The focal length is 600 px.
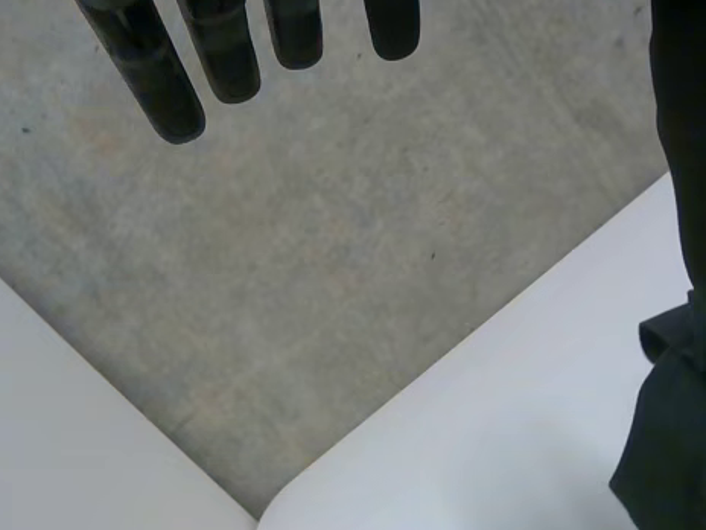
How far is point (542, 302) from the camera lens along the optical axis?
0.64 metres

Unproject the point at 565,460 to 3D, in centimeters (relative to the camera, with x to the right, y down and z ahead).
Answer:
(16.2, 14.9, 44.5)

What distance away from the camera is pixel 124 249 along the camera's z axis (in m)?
0.66

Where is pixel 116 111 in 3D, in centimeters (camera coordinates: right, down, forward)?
(-23.9, -15.6, 62.5)

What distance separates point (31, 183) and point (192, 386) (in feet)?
0.89

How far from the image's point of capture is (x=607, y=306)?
21.71 inches

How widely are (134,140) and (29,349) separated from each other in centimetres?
23.2

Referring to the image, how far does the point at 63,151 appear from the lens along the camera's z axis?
2.073 feet

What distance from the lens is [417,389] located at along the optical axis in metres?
0.68

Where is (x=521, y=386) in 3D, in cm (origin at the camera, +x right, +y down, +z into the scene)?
(15.8, 11.4, 55.1)

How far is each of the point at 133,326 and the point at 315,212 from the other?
23.7 cm

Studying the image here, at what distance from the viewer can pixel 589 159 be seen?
0.66m

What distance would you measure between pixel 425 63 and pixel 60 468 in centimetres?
51.7

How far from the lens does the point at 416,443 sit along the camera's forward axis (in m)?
0.59

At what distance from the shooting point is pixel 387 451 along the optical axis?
620 millimetres

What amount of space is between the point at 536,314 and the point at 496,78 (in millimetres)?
259

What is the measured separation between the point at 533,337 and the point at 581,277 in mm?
86

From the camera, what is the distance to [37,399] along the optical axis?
57.5 cm
